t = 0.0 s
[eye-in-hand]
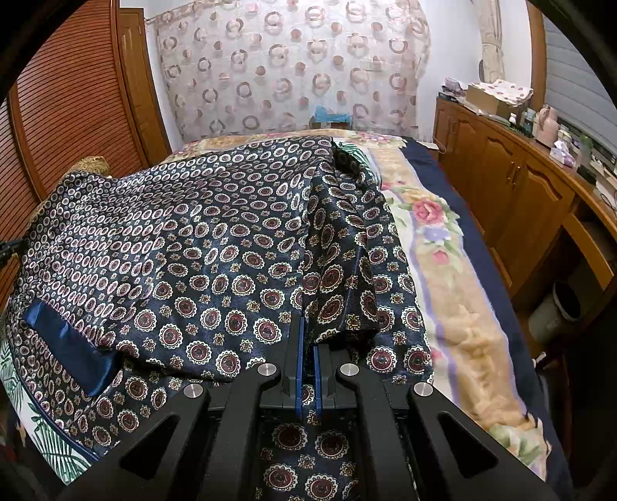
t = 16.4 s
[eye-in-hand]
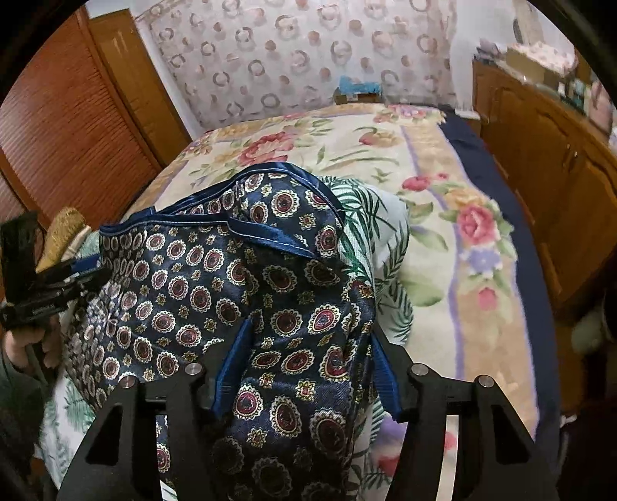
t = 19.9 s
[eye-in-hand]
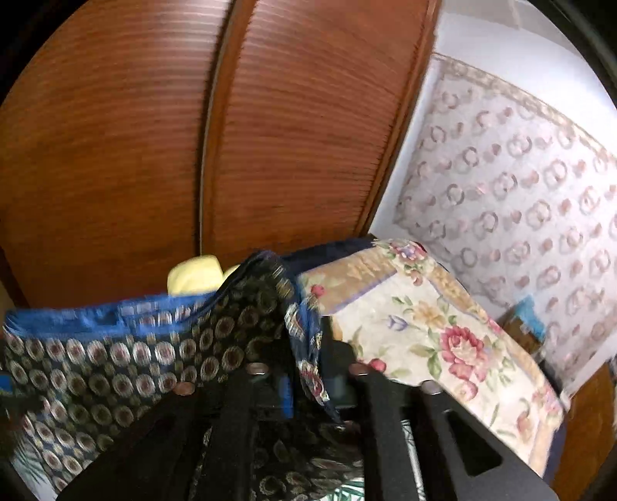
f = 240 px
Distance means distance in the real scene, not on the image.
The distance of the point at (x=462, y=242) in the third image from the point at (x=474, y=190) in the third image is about 24.4 cm.
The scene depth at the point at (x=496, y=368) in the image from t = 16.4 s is 29.3 cm.
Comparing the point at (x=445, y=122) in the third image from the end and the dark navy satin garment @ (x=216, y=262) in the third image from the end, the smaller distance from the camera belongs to the dark navy satin garment @ (x=216, y=262) in the third image from the end.
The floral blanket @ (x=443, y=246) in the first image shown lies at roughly 55.7 cm from the camera.
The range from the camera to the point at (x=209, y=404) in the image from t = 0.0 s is 6.3 cm.
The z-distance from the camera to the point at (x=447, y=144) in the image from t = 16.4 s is 66.4 cm.
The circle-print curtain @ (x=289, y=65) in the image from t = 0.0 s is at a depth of 139.5 cm.
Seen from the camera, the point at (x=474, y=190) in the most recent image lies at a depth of 86.0 cm.
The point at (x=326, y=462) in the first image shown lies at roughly 8.6 cm from the camera.
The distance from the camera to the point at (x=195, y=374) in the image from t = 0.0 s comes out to 11.6 cm.
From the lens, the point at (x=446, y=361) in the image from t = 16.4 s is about 32.6 cm away.
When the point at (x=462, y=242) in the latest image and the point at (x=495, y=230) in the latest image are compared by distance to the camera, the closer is the point at (x=495, y=230) in the latest image.
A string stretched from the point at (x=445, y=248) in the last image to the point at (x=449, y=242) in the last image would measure 3.8 cm.
